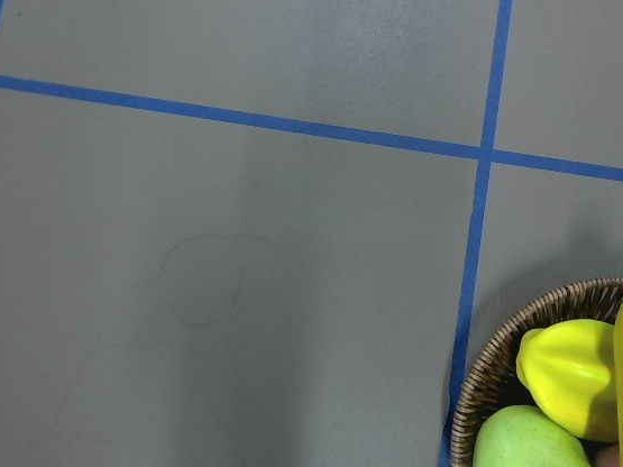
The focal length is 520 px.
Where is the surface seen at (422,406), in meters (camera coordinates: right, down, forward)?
(0.081, 0.127, 0.380)

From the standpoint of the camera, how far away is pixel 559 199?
389 mm

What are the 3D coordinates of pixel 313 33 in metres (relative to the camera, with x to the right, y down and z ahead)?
(0.002, -0.158, 0.406)

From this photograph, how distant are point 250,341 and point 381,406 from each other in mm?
107

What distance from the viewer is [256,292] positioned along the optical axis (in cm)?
39.2

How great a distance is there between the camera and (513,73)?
0.398 meters

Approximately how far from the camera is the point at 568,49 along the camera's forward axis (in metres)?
0.398

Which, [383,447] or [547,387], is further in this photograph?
[383,447]

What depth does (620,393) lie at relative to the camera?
0.285 metres

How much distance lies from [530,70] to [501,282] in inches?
6.60

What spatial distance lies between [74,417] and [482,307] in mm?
312

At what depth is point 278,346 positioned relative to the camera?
38.7cm

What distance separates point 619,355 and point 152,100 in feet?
1.198

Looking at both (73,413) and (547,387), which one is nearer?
(547,387)

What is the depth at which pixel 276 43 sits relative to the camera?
1.333ft

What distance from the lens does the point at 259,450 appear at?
1.252 ft

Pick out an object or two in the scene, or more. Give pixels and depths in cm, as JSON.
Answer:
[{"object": "oval woven wicker basket", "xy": [476, 388], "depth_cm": 35.3}]

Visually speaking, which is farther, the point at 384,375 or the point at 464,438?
the point at 384,375
